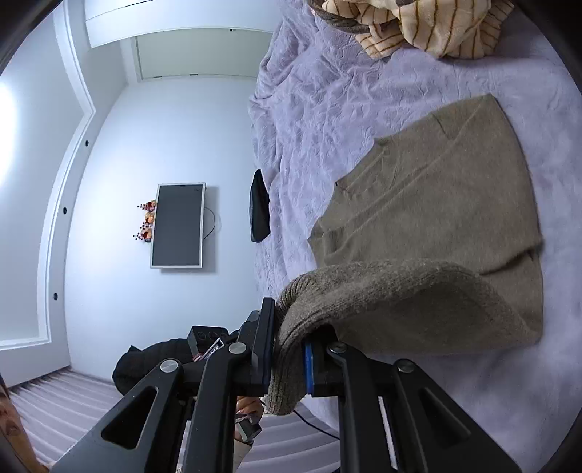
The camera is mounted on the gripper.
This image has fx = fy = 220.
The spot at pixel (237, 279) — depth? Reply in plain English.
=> Maybe 176cm.
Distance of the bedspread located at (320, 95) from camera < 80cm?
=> yes
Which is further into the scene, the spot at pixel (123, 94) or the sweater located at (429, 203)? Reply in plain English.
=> The farther one is the spot at pixel (123, 94).
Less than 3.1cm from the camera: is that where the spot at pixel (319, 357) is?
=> no
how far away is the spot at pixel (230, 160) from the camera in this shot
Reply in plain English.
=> That's 198cm.
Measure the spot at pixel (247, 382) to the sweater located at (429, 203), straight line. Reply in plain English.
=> Best guess: 27cm.
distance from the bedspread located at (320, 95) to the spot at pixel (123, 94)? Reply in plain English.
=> That's roughly 295cm.
